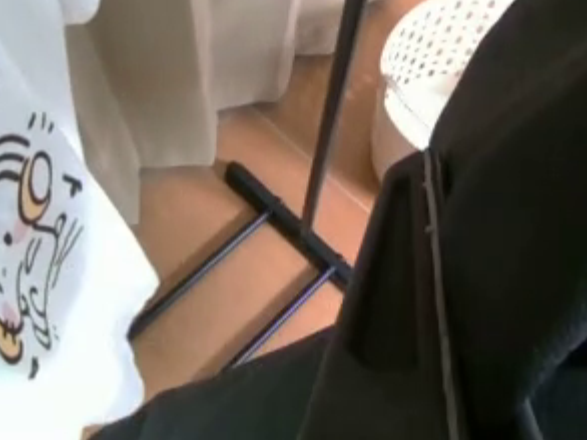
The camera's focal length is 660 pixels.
From this vantage point, how far off is pixel (197, 191), in feet?
4.2 ft
From this vantage point, how far off is pixel (311, 127), in feet?
4.5 ft
From this vantage point, how far off is pixel (273, 33), in feet?
3.8 ft
From this vantage point, how far off is pixel (143, 159), in feet?
4.0 ft
